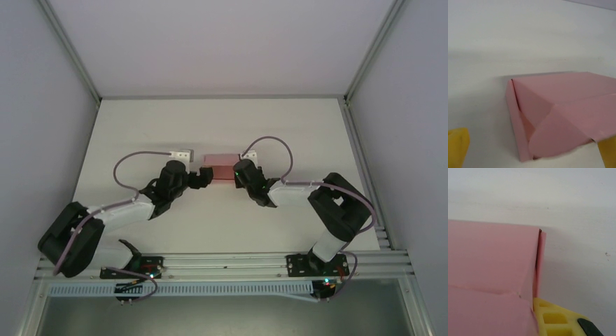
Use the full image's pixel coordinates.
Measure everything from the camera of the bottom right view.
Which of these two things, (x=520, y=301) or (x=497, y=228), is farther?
(x=497, y=228)

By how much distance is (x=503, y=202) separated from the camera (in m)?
0.195

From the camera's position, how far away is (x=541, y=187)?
0.207 metres

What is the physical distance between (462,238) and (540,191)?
129mm

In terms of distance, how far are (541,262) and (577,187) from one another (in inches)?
5.21

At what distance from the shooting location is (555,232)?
0.171m

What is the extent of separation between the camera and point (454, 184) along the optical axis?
215 mm

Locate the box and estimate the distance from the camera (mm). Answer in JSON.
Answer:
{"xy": [475, 255], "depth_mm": 158}

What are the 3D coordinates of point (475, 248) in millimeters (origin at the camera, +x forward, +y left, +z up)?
(163, 68, 4)

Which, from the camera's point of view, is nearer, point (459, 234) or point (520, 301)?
point (520, 301)

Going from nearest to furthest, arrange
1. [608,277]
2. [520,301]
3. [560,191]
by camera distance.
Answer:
[520,301] < [608,277] < [560,191]

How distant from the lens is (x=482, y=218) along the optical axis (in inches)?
7.23

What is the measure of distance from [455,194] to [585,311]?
23.5 centimetres

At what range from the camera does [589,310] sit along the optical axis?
0.133 metres

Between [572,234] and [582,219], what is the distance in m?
0.028

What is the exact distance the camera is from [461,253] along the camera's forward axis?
160 millimetres

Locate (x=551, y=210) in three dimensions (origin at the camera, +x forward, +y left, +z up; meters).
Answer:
(0.187, -0.026, 0.057)

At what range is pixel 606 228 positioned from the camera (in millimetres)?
173
